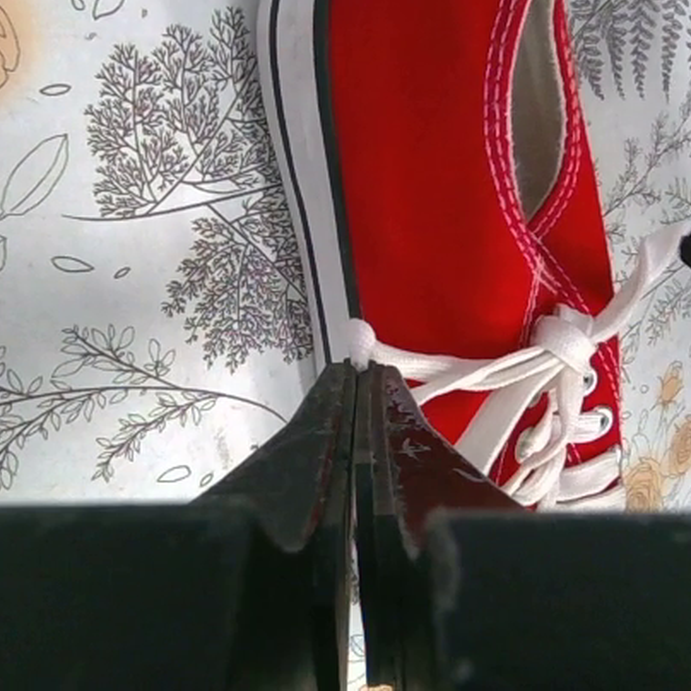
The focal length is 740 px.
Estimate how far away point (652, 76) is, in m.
0.28
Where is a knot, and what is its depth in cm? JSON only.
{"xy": [561, 330], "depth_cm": 17.7}
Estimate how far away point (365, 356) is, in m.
0.16
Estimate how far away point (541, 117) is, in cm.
16.5
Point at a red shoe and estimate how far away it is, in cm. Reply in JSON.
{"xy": [419, 84], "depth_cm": 15.3}
